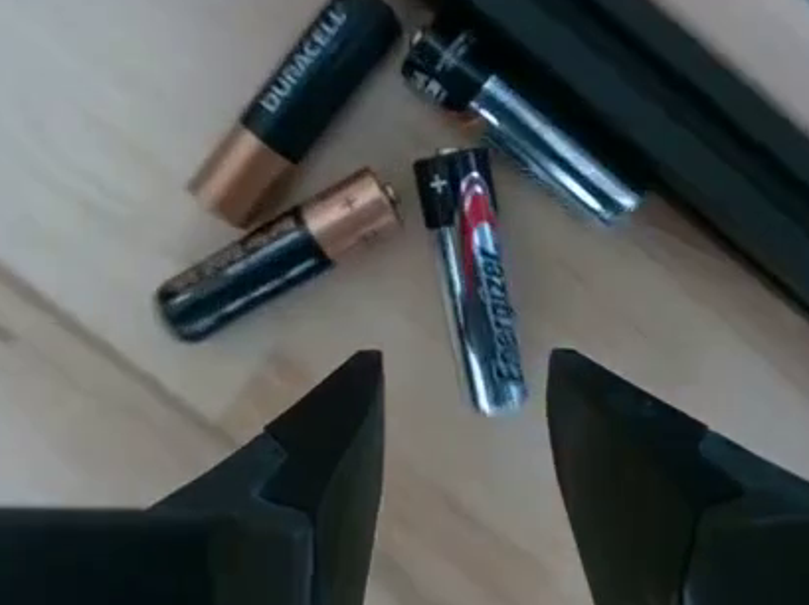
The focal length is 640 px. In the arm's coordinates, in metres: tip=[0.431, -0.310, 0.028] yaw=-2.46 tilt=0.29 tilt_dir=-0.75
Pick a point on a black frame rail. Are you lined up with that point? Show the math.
Black frame rail: pixel (691, 70)
Where the gripper would land: (459, 366)
Gap right in the picture ~ 0.037 m
Gap up in the picture ~ 0.054 m
Picture right, in the arm's axes = (cos(yaw), sin(yaw)) = (cos(-2.46), sin(-2.46)) = (-0.777, -0.630)
Picture up, in the arm's axes = (-sin(yaw), cos(yaw)) = (0.630, -0.777)
Move = gap right * picture right + gap up * picture up = 0.037 * (-0.777, -0.630) + 0.054 * (0.630, -0.777) = (0.005, -0.065) m
Goal = tip + move = (0.431, -0.310) + (0.005, -0.065) = (0.436, -0.375) m
Length of the move = sqrt(0.005**2 + (-0.065)**2) = 0.065 m
Lined up (within 0.02 m)? 0.065 >= 0.02, so no
